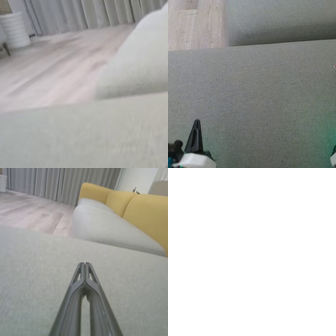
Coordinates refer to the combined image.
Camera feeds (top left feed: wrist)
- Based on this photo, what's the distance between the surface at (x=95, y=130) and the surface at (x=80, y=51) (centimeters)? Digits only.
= 248
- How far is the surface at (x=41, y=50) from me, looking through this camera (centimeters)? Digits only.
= 323
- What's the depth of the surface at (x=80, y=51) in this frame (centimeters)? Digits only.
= 278
